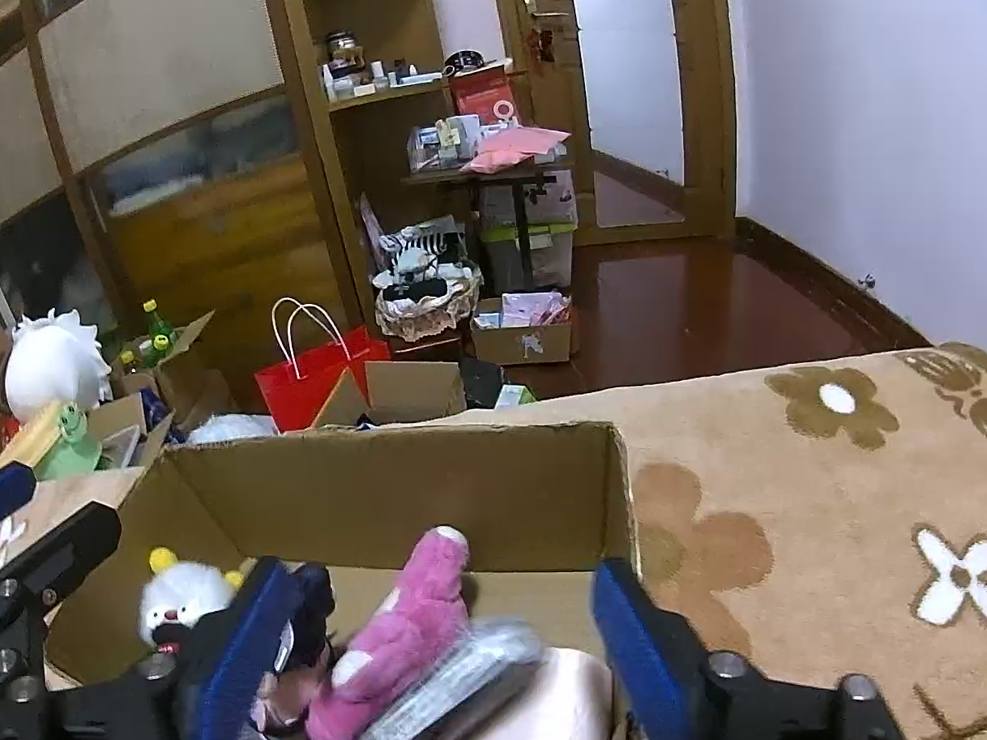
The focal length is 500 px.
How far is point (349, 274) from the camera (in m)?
1.216
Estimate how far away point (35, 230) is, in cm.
105.7
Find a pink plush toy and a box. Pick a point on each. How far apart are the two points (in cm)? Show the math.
Pink plush toy: at (419, 622), depth ≈ 20.1 cm
Box: at (405, 391), depth ≈ 82.2 cm
Gap across the image ≈ 15.8 cm
Depth gap = 82.2 − 20.1 = 62.1 cm
Total distance = √(gap across the image² + depth gap²) = √(15.8² + 62.1²) = 64.1 cm
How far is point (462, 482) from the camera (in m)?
0.226
